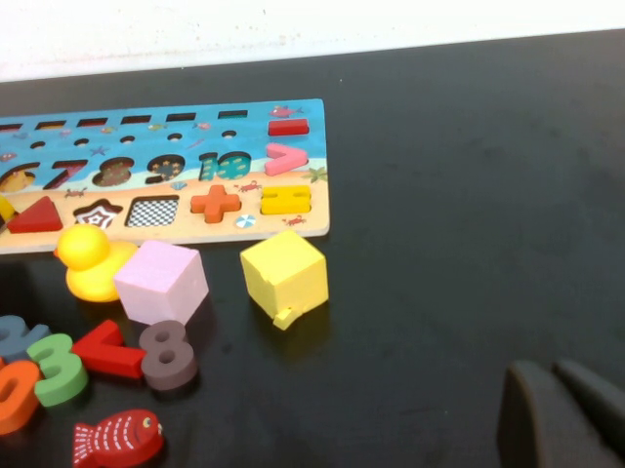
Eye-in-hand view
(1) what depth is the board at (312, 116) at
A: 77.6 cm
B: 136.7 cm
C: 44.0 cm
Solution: C: 44.0 cm
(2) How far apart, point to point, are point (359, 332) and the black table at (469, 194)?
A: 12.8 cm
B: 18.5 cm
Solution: A: 12.8 cm
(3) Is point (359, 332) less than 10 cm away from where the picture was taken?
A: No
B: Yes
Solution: A: No
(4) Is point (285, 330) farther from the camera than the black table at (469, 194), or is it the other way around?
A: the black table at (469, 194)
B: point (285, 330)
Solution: A: the black table at (469, 194)
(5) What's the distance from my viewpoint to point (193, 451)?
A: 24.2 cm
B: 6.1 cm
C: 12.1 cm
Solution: A: 24.2 cm
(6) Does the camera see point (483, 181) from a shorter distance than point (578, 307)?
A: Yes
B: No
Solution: B: No
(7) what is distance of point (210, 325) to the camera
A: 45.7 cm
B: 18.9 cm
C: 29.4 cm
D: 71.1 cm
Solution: C: 29.4 cm
